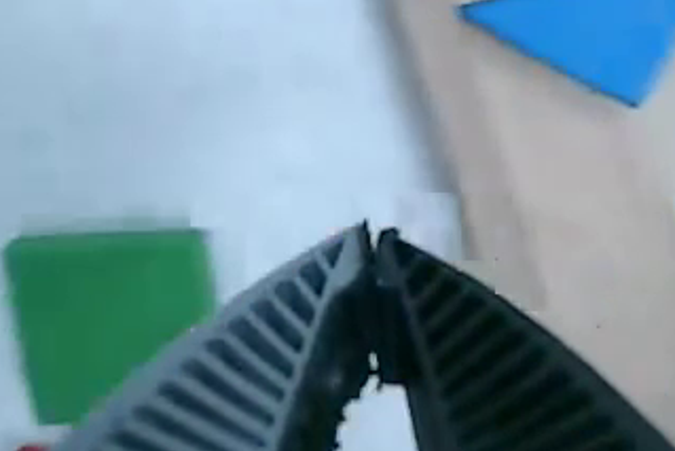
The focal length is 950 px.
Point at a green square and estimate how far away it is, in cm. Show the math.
Pixel: (104, 312)
Edge pixels: (15, 335), (215, 297)
Span in the image = sqrt((215 - 15)**2 + (335 - 297)**2) = 204 px
Actual span ~ 3.7 cm
Depth = focal length * actual span / span in the image = 950 * 3.7 / 204 = 17.2 cm
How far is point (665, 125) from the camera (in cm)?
17.1
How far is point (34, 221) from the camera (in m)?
0.175
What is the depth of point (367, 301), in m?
0.116
